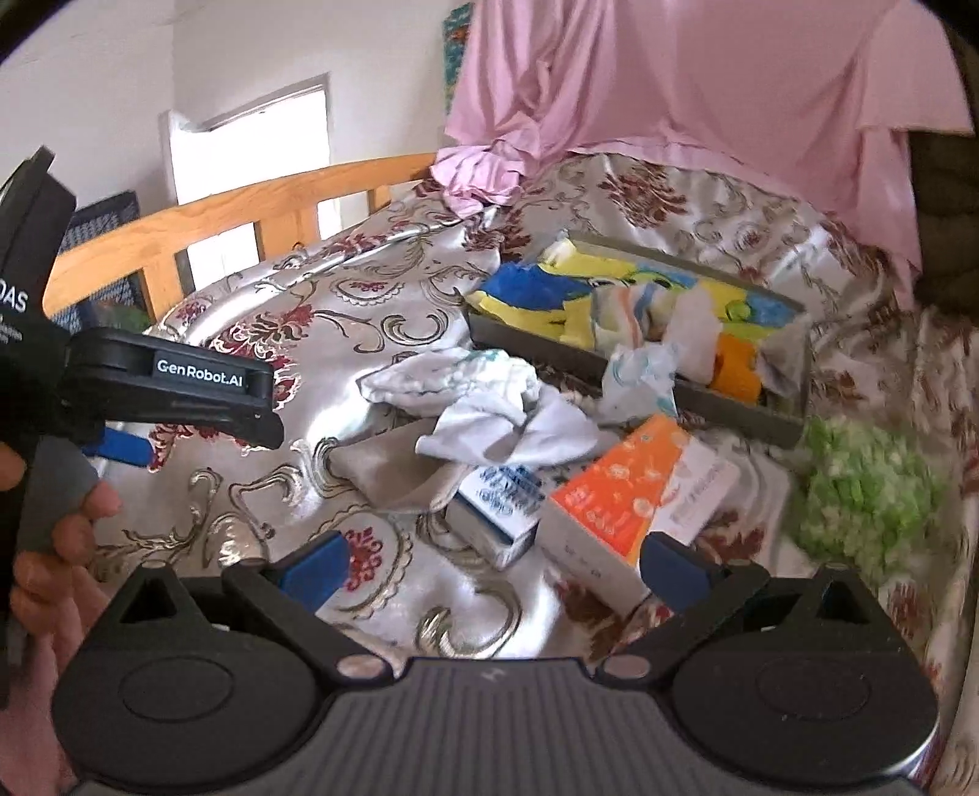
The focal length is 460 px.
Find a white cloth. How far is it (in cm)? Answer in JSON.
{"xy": [423, 385], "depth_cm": 30.3}
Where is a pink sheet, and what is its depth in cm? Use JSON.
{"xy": [796, 98], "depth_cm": 63.7}
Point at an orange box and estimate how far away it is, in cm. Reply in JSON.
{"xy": [661, 479], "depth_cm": 26.5}
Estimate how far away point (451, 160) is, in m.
0.779
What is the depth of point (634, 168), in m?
0.680
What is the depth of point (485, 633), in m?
0.207
